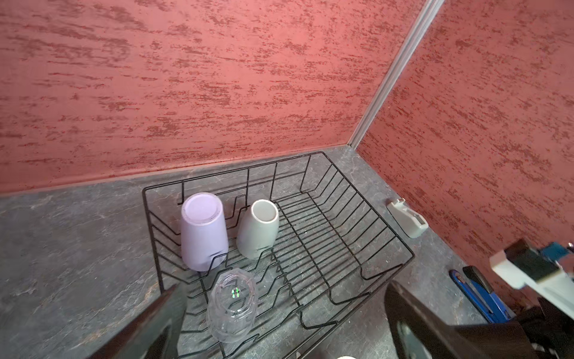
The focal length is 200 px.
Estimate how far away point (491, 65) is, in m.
0.557
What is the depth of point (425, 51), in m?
0.675
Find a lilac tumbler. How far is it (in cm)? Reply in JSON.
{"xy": [204, 232], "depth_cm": 30.9}
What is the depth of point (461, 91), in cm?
61.8
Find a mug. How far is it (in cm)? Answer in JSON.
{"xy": [260, 222], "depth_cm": 35.6}
